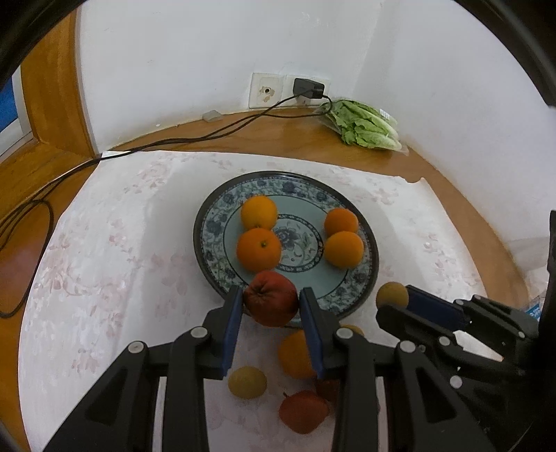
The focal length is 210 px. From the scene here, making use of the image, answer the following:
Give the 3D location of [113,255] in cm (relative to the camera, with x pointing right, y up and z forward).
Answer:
(-14.7, -1.7, 16.1)

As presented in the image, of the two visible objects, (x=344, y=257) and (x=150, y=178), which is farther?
(x=150, y=178)

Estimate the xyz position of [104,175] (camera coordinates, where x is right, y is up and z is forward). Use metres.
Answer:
(-0.235, 0.088, 0.226)

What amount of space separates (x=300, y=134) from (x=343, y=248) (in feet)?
0.952

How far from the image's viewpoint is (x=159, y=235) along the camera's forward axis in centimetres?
18.5

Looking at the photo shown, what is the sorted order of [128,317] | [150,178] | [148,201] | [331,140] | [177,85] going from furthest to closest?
[331,140] > [177,85] > [150,178] > [148,201] > [128,317]

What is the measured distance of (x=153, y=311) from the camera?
5.60 inches

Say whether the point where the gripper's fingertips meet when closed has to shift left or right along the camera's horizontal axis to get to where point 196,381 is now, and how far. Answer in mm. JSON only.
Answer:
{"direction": "left", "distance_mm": 23}

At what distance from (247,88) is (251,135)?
14.1 centimetres

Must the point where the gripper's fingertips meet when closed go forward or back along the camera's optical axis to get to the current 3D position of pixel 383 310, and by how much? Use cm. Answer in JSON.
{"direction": "back", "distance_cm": 1.9}

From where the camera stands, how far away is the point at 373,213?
0.851 feet

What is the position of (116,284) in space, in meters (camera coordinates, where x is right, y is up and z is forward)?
(-0.132, -0.040, 0.147)

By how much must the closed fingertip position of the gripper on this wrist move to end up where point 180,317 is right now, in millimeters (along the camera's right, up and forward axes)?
(-67, -26, 14)

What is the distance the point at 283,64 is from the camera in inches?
14.46

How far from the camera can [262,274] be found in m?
0.118

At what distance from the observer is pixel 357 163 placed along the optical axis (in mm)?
350

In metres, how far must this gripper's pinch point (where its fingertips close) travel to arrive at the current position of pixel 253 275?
0.044

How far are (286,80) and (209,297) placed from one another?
0.491 m

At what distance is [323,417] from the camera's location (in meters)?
0.094

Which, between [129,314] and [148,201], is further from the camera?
[148,201]

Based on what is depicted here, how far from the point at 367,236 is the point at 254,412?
19.1cm

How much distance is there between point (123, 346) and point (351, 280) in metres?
0.200

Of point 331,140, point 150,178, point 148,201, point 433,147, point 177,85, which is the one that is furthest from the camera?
point 433,147

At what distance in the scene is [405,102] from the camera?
0.454 m

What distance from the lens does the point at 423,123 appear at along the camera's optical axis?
44.6cm

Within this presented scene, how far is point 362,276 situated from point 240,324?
11.5cm

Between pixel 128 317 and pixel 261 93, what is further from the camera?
pixel 261 93
